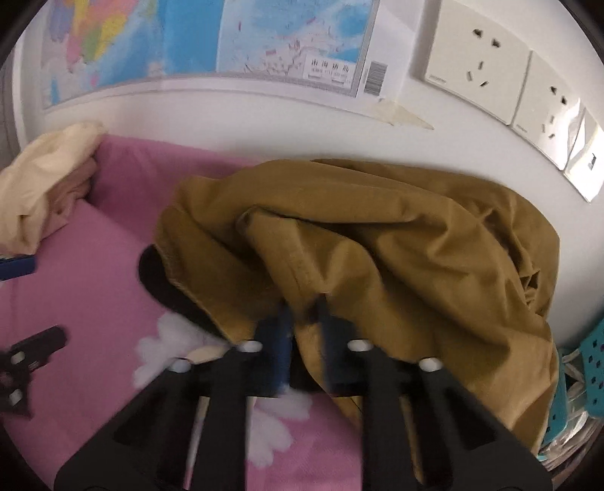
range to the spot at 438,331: 4.4 in
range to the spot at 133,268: 7.1 in
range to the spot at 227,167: 7.7 in
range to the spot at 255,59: 5.3 in
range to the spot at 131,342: 5.3 in
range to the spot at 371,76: 4.8 in
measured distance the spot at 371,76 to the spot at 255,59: 3.5 in
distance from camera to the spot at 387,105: 5.2 in
